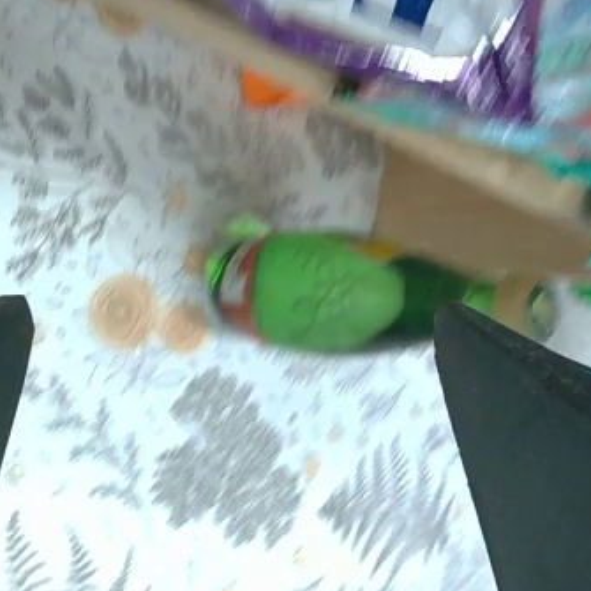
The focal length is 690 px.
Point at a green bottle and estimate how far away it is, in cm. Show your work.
Location: (318, 293)
Edges: (375, 349), (387, 244)
Size in pixels = sqrt((387 - 375)^2 + (349 - 244)^2) = 106 px
True size ≈ 5.1 cm
Depth = focal length * true size / size in pixels = 690 * 5.1 / 106 = 33.2 cm
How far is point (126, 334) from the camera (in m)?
0.369
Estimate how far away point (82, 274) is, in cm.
35.3
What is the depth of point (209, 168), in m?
0.403
